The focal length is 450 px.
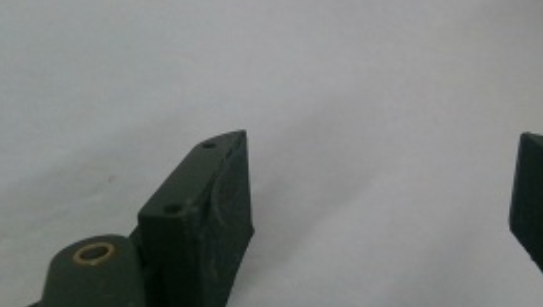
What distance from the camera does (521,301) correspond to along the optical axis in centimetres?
14.8

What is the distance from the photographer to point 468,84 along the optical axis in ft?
0.58

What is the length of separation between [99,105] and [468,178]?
0.413ft

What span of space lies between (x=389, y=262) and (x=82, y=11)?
0.12 m

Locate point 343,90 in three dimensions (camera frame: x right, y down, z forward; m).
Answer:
(0.026, -0.022, 0.160)

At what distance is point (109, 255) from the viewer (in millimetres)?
70

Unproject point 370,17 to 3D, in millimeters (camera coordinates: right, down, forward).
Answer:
(39, -54, 176)

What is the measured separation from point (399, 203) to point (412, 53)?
6.4 cm

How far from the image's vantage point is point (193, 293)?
71 mm

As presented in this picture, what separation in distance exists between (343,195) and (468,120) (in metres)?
0.07

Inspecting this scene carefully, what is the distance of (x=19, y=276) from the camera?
0.378ft

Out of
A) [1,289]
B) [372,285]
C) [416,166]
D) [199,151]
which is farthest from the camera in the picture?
[416,166]

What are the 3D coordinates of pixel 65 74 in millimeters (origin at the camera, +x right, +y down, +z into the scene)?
(-56, -22, 135)

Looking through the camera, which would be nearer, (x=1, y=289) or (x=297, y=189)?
(x=1, y=289)

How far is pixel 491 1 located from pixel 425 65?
0.06m

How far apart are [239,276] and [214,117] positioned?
0.05 metres

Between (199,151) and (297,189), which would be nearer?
(199,151)

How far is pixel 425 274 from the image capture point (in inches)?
5.60

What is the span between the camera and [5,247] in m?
0.12

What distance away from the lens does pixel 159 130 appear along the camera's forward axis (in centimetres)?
13.7

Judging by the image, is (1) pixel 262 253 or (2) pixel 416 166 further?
(2) pixel 416 166

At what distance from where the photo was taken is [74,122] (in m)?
0.13

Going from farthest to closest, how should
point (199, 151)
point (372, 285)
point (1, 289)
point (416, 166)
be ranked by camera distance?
point (416, 166)
point (372, 285)
point (1, 289)
point (199, 151)
